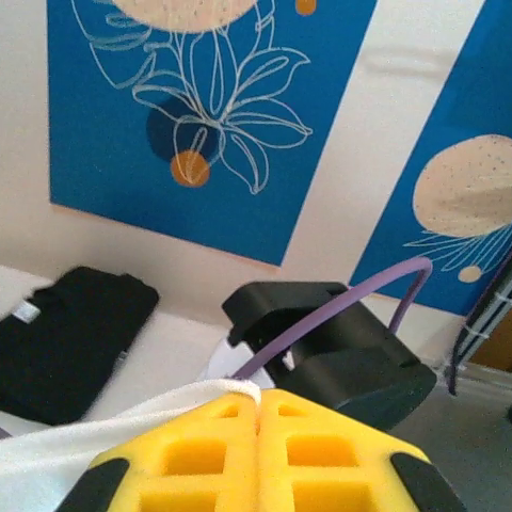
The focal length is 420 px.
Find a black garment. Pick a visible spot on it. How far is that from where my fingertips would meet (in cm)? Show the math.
Where the fingertips would meet: pixel (260, 411), depth ~ 9.4 cm
Black garment: pixel (61, 341), depth ~ 59.3 cm
Forward = object depth - fingertip depth = 59.3 - 9.4 = 49.9 cm
Right of the fingertips ~ -27.5 cm
Down from the fingertips ~ 8.8 cm
Total distance = sqrt(forward**2 + right**2 + down**2) = sqrt(49.9**2 + (-27.5)**2 + 8.8**2) = 57.7 cm
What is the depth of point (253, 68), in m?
0.569
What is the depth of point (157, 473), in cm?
6.2
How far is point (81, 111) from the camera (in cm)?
62.4
